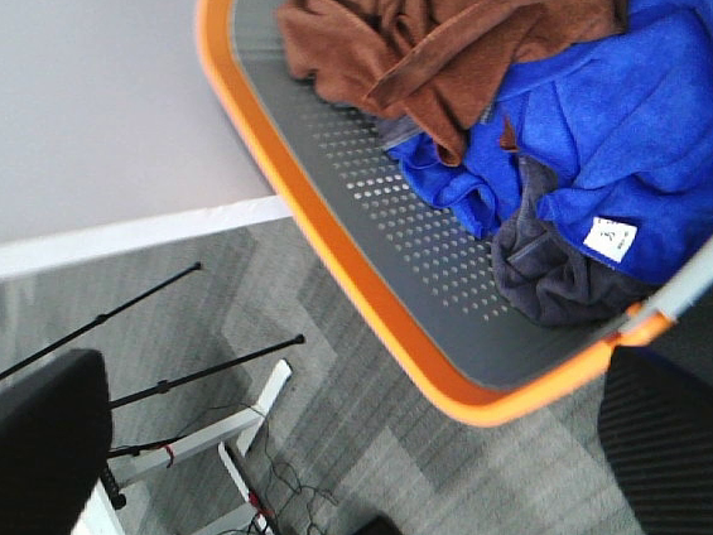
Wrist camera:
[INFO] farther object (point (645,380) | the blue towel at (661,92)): The blue towel at (661,92).
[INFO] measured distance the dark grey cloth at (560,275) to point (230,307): 190.6 cm.
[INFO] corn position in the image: Not found.
